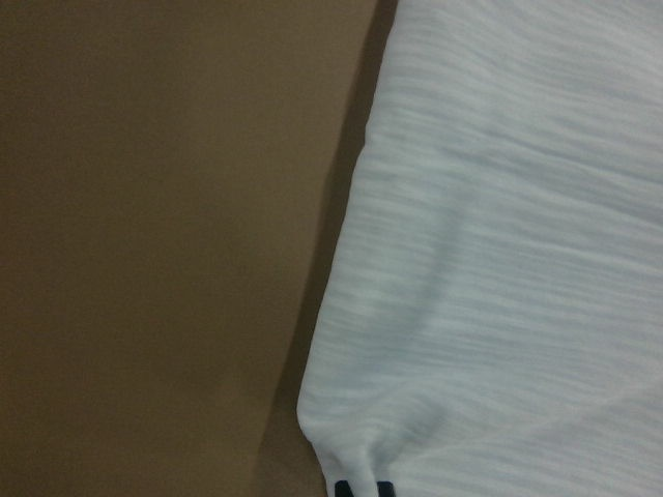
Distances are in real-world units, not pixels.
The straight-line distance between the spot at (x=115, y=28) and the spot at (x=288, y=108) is 6.1 cm.
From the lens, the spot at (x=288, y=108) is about 16.5 cm away.
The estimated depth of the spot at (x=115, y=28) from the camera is 15.7 cm.
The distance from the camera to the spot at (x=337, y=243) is 16.7 cm.
